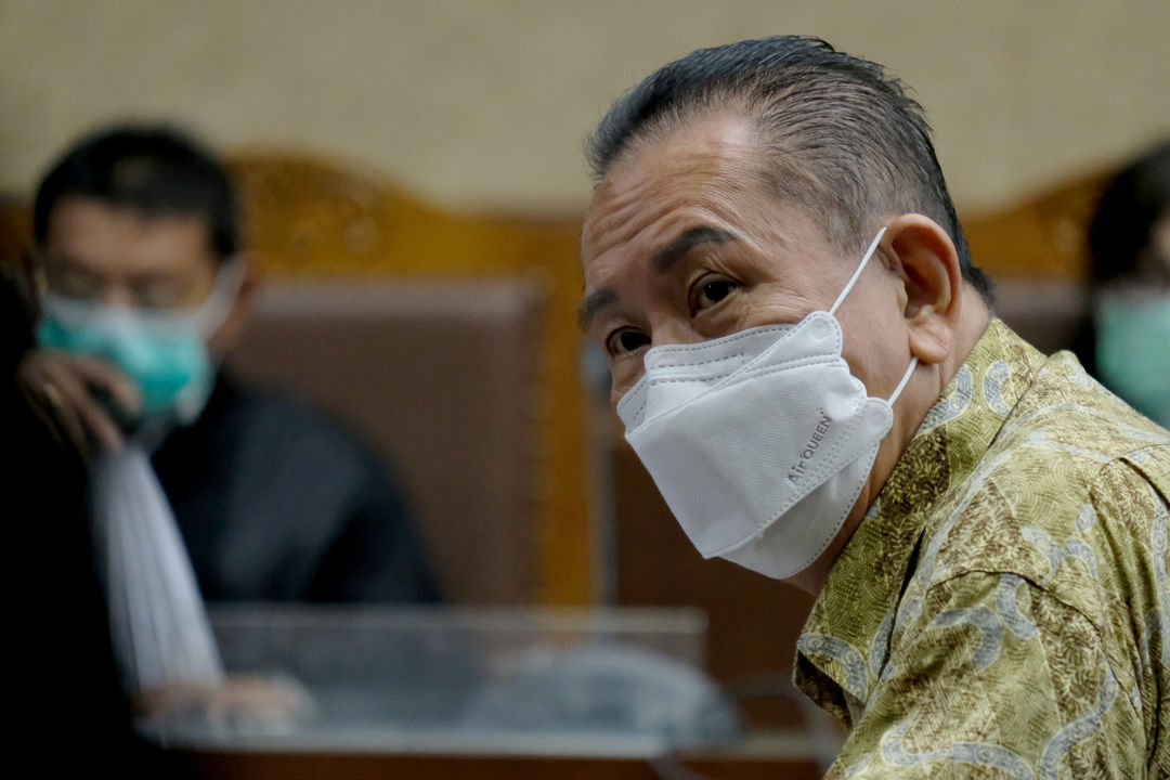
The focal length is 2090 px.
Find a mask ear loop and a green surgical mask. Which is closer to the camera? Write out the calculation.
Mask ear loop: at (847, 293), depth ≈ 98.3 cm
Green surgical mask: at (146, 345), depth ≈ 181.9 cm
Comparison: 98.3 < 181.9
Closer to the camera: mask ear loop
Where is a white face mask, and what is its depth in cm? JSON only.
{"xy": [758, 439], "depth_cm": 99.1}
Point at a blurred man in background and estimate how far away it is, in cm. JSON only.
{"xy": [177, 390], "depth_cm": 186.3}
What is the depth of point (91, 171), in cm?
182.8
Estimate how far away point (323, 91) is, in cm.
210.1
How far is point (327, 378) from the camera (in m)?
1.947
